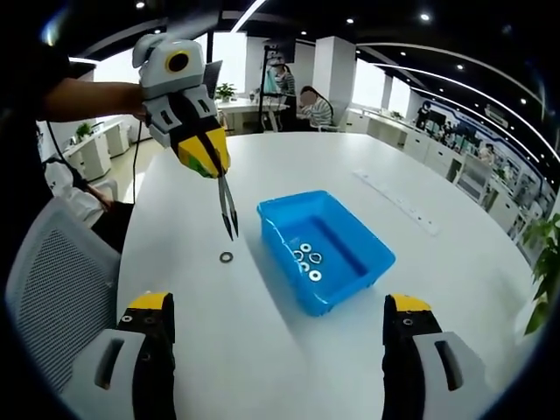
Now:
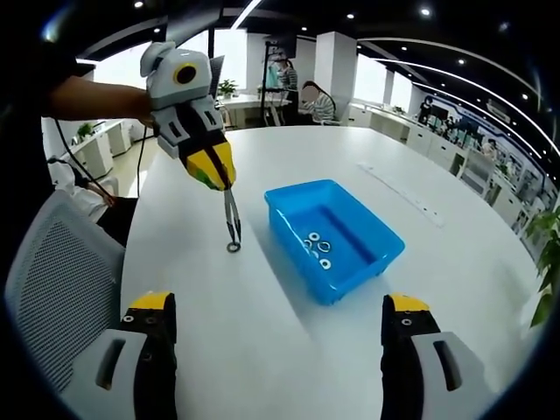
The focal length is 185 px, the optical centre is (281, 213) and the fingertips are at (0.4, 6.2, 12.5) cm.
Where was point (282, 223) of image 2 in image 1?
[274, 234]
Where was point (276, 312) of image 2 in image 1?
[266, 322]
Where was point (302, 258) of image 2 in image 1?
[293, 270]
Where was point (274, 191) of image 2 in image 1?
[267, 202]
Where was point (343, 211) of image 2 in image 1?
[335, 222]
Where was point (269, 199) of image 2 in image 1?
[262, 210]
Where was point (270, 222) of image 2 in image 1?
[263, 233]
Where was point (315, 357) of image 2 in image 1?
[305, 366]
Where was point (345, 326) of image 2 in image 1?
[334, 337]
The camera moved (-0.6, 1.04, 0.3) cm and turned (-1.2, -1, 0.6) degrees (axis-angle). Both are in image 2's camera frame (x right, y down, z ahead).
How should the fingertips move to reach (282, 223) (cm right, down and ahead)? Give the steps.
Same point in image 1: (274, 234)
Lens distortion: small
With the camera's turn undone = (274, 234) rotated by (1.2, 1, -0.6) degrees = (277, 230)
Shift in y = 230 - 223 = 7 px, too small to triangulate
Estimated depth ≈ 22.6 cm
Right of the camera = (x - centre x) · depth / focal length = (282 - 281) · 22.6 / 185 = 0.1 cm
Down from the camera = (y - centre y) · depth / focal length = (223 - 213) · 22.6 / 185 = 1.2 cm
From the fingertips = (right, down, depth) - fingertips = (0.1, 1.2, 22.6) - (0.4, 6.2, 12.5) = (-0.3, -5.0, 10.1) cm
Between the fingers? no
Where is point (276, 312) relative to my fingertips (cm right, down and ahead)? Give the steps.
Same point in image 1: (266, 322)
Lens distortion: too large to triangulate
Estimated depth ≈ 17.8 cm
Right of the camera ≈ -0.5 cm
Down from the camera ≈ 10.6 cm
From the fingertips = (right, down, depth) - fingertips = (-0.5, 10.6, 17.8) - (0.4, 6.2, 12.5) = (-0.9, 4.4, 5.3) cm
Between the fingers? no
